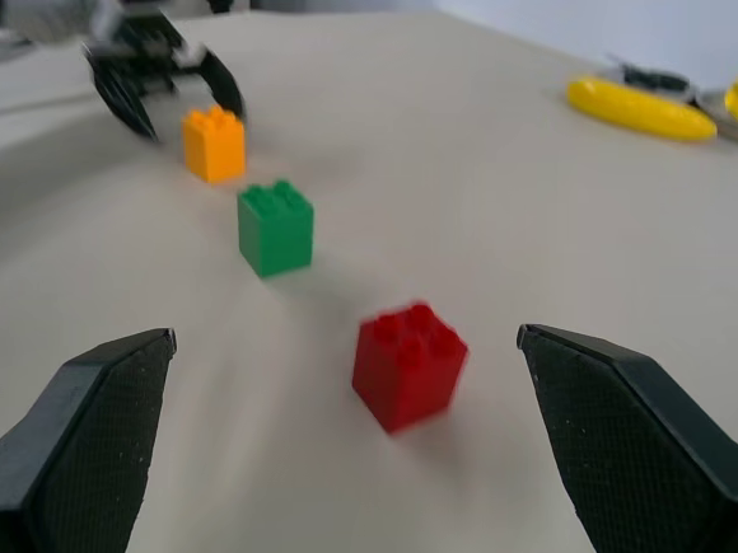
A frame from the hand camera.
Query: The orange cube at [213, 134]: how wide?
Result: 0.040 metres
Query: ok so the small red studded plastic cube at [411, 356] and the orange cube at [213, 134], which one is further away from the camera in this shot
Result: the orange cube
